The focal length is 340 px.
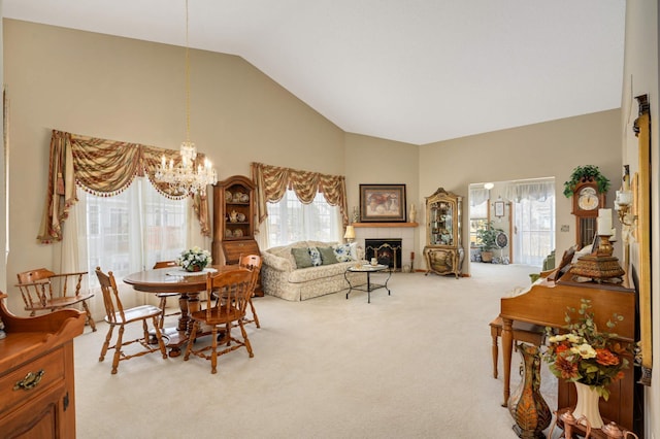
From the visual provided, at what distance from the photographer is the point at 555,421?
6.35 feet

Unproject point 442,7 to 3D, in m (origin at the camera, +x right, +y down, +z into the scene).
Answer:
(1.26, -2.37, 3.75)

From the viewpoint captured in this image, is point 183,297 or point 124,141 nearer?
point 183,297

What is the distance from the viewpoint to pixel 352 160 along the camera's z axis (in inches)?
326

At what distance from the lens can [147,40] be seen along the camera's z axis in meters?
4.97

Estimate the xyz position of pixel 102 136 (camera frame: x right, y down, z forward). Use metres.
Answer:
(-3.05, -1.11, 4.50)

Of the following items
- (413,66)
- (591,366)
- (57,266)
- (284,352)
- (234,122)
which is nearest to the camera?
(591,366)

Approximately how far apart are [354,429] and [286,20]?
4.94m

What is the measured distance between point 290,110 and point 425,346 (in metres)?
5.37

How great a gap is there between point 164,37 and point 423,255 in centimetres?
661

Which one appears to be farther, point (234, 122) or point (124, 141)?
point (234, 122)

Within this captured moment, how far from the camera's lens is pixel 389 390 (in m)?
2.66

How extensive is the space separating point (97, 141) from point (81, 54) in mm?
1148

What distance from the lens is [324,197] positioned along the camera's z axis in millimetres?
7730

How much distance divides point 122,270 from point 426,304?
452 centimetres

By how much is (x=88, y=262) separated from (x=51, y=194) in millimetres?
964

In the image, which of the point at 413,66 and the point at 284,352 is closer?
the point at 284,352

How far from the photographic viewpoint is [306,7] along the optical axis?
4.34 metres

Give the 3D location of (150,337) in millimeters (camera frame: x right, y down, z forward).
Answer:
(-1998, 1311, 3729)

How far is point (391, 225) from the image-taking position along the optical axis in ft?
26.5

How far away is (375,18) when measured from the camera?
164 inches

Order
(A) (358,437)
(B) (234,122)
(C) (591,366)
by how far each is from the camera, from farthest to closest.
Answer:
(B) (234,122)
(A) (358,437)
(C) (591,366)

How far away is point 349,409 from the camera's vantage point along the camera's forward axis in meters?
2.41
